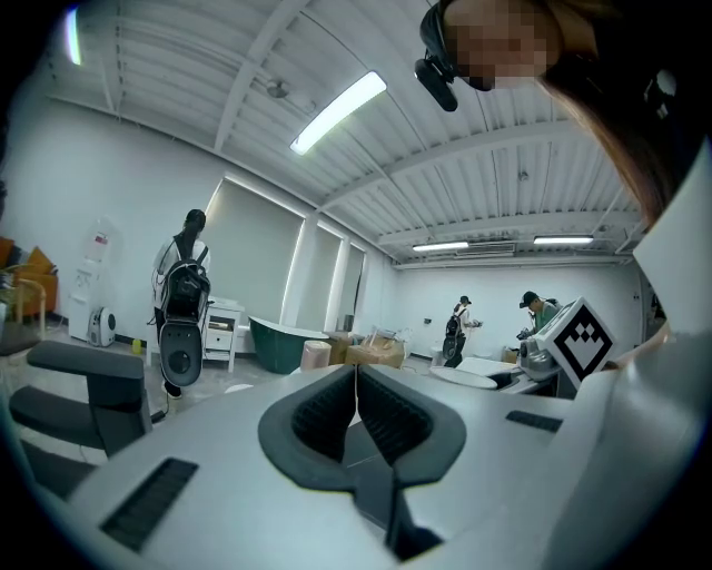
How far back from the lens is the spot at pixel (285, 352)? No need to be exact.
Around 2.26 m.
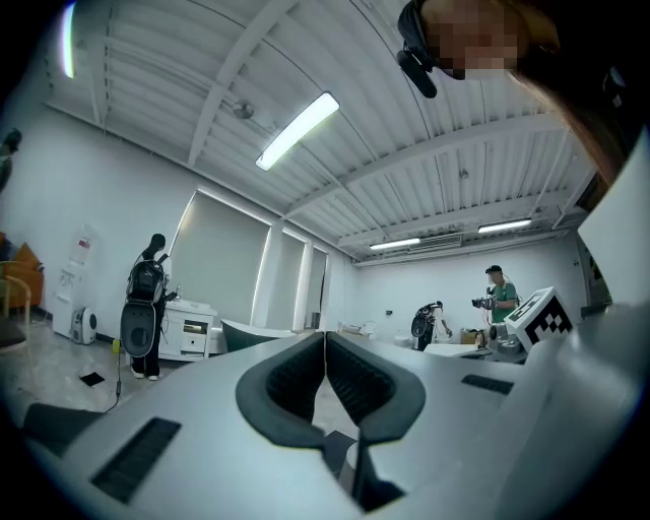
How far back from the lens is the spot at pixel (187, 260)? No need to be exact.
Around 2.03 m.
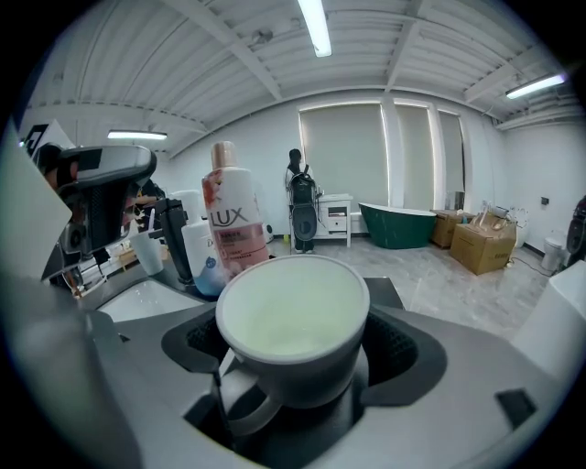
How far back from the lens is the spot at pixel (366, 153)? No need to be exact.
Around 2.35 m.
